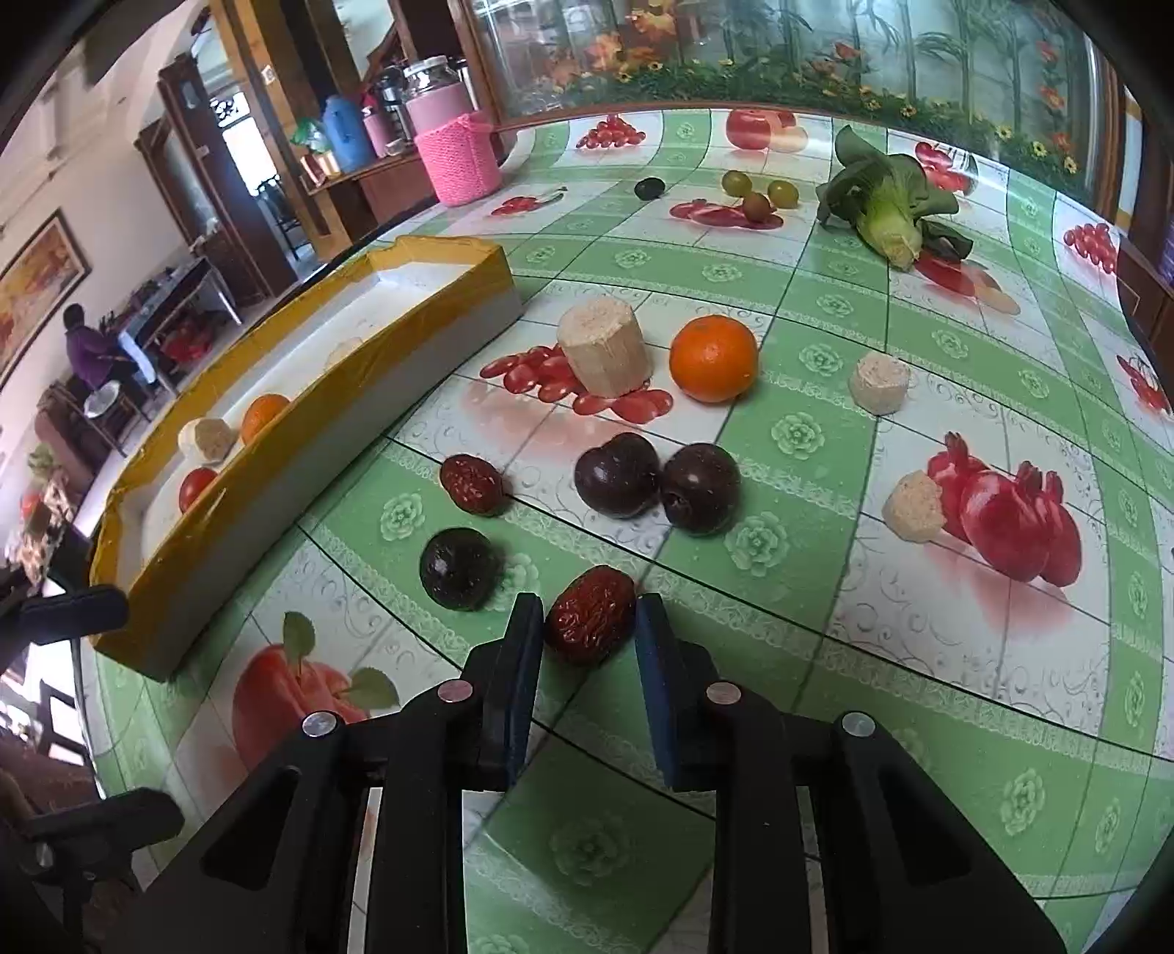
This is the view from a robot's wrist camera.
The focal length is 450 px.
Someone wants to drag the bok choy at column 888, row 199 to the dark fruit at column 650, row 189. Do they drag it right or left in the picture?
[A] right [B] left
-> B
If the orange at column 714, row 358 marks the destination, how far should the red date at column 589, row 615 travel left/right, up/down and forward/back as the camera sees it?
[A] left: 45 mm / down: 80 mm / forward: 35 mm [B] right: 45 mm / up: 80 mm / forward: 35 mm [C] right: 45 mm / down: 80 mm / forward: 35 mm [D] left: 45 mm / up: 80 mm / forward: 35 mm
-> B
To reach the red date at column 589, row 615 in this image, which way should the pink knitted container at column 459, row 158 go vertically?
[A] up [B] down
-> B
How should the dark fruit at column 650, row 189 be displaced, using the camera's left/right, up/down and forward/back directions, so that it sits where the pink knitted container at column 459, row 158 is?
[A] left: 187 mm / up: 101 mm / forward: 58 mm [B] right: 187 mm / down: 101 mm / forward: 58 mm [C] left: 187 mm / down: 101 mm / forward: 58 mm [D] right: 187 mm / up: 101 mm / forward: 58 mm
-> A
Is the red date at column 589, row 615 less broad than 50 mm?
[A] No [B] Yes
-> B
